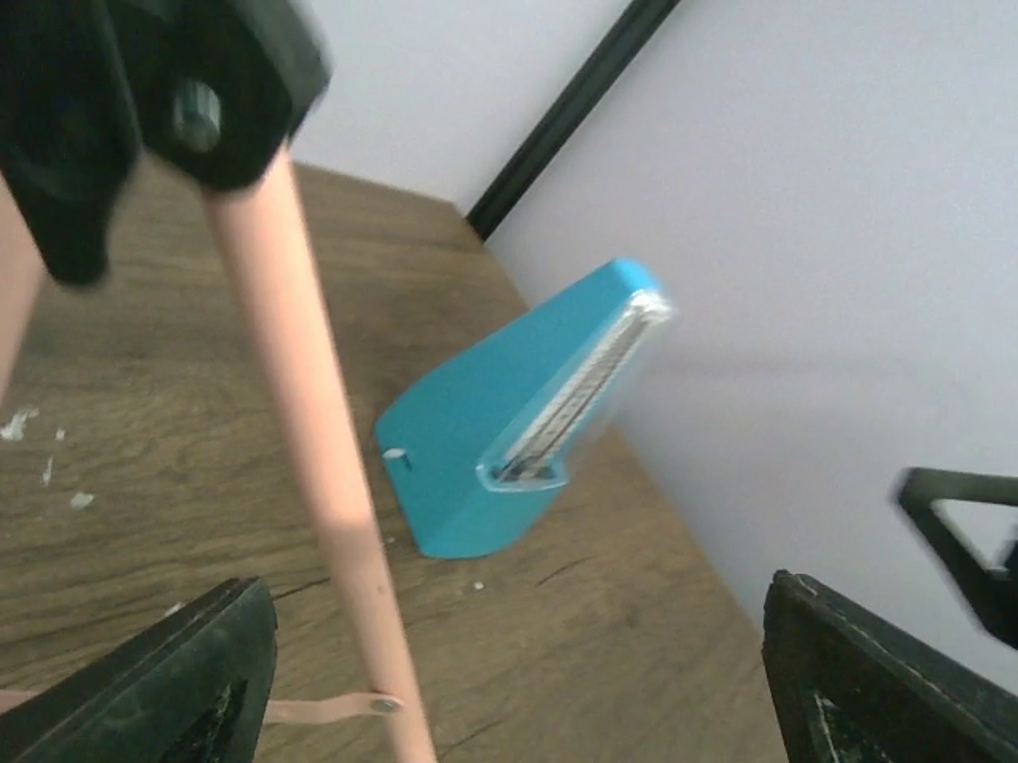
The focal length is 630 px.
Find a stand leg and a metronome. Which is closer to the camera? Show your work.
Stand leg: at (256, 223), depth ≈ 8.9 cm
Metronome: at (482, 441), depth ≈ 36.4 cm
Depths: 8.9 < 36.4
Closer to the camera: stand leg
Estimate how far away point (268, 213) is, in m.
0.09
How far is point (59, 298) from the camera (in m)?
0.34
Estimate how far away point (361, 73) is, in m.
0.57
